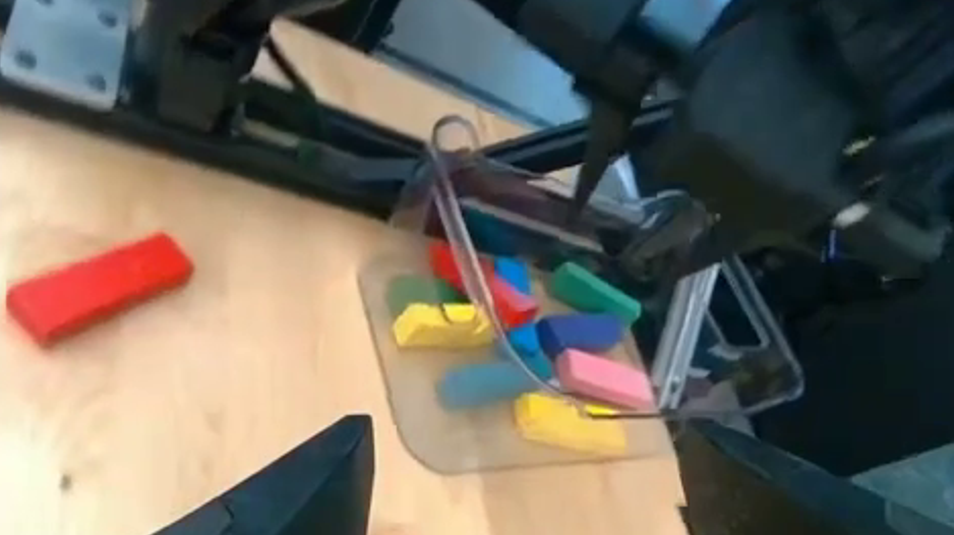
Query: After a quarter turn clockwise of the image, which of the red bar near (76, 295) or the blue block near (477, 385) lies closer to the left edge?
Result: the blue block
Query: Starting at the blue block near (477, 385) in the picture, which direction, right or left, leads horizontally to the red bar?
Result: left
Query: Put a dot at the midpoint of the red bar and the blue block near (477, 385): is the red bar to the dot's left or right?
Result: left
